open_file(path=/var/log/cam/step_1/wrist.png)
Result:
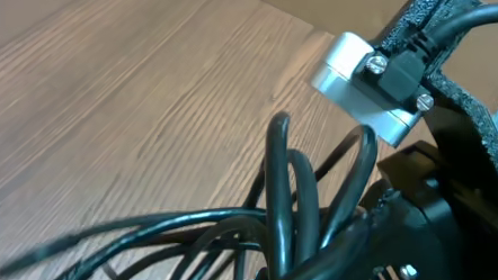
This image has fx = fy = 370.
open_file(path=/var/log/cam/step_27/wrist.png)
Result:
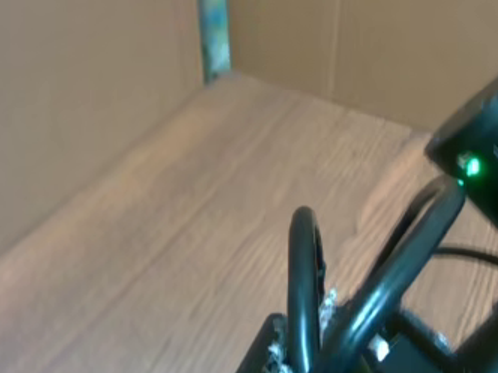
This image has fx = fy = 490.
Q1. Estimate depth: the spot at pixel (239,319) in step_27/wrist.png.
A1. Around 56.8 centimetres.

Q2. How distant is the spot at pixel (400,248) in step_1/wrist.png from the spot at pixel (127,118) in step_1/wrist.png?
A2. It comes to 48.0 centimetres.

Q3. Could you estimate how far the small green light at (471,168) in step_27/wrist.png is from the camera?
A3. That's 17.4 centimetres.

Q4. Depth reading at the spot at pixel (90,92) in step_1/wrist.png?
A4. 55.6 centimetres from the camera.

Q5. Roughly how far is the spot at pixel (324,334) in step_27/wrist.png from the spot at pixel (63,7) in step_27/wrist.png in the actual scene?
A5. 61.3 centimetres or so.

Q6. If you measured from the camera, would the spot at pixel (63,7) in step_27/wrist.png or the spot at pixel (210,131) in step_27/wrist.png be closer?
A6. I'd say the spot at pixel (63,7) in step_27/wrist.png.

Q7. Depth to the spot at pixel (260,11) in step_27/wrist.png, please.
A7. Maybe 83.1 centimetres.

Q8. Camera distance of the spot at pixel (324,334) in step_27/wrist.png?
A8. It's roughly 8.4 centimetres from the lens.

